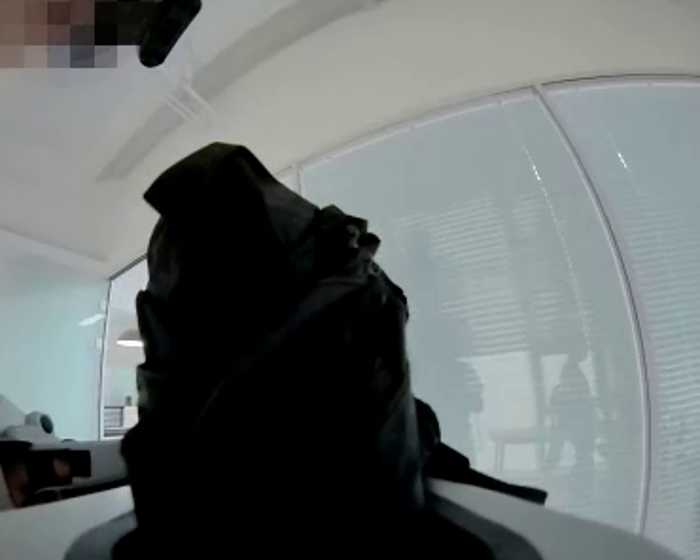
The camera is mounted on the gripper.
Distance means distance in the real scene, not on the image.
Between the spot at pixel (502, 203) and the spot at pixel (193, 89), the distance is 7.0 ft.
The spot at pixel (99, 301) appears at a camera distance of 6.4 ft.
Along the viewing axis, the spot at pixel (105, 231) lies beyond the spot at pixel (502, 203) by 3.9 ft.
